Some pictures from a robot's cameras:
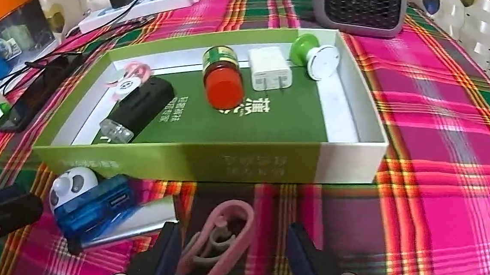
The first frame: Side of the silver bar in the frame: left.
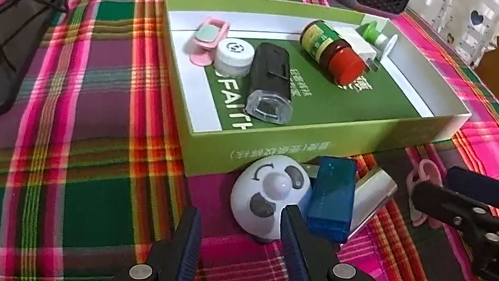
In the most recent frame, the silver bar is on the right.
